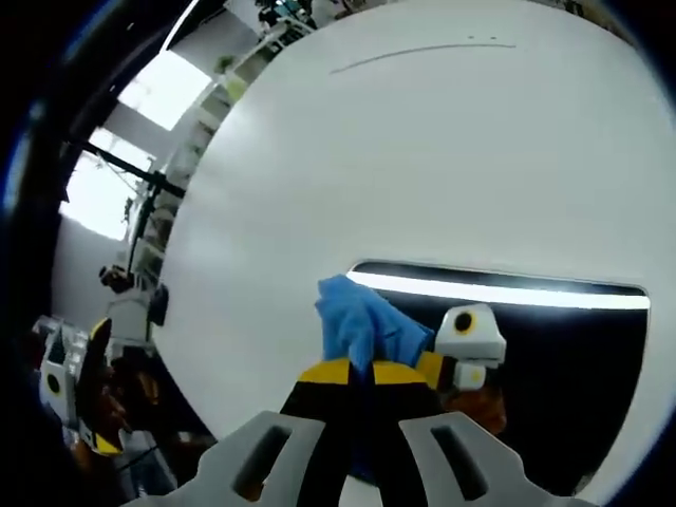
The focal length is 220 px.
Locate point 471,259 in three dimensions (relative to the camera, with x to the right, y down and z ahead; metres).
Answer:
(0.072, 0.000, 0.121)

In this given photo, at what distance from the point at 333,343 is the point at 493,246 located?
0.109 metres

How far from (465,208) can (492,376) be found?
0.341 ft

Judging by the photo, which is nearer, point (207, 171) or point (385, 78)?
point (385, 78)

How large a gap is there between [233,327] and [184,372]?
0.192 metres

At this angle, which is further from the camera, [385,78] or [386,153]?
[385,78]

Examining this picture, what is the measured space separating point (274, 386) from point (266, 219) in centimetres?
16.8

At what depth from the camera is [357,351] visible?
0.328 feet

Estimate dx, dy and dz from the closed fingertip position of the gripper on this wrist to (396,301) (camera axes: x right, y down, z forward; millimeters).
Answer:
(16, -29, 4)

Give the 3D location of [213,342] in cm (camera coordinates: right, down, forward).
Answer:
(-16.9, 10.3, 22.2)

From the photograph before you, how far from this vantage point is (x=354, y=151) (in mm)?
192

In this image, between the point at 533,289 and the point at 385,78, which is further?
the point at 385,78

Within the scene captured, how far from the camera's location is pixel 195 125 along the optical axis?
2.927 meters

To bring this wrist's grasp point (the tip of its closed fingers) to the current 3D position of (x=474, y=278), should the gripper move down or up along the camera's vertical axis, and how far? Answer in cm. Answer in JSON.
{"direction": "up", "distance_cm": 4.4}

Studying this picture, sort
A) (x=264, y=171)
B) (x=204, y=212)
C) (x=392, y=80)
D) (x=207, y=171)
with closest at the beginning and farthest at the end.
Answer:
(x=392, y=80)
(x=264, y=171)
(x=204, y=212)
(x=207, y=171)

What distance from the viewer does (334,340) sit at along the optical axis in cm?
11.2

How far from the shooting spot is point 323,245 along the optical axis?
177 mm

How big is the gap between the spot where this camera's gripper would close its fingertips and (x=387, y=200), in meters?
0.105

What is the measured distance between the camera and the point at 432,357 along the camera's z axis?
0.099m

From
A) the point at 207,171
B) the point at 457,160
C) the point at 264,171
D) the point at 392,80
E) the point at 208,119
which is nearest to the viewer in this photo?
the point at 457,160

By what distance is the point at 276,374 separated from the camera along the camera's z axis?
16.5cm

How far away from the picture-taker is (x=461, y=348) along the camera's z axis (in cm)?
9.8

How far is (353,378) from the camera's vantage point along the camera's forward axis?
91 mm

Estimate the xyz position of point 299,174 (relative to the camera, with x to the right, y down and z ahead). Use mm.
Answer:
(-55, -89, 220)

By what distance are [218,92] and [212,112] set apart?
41.3cm

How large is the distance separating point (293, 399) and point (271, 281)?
0.139 metres

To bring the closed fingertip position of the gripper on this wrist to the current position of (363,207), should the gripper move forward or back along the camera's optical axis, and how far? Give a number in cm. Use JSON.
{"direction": "forward", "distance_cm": 4.1}
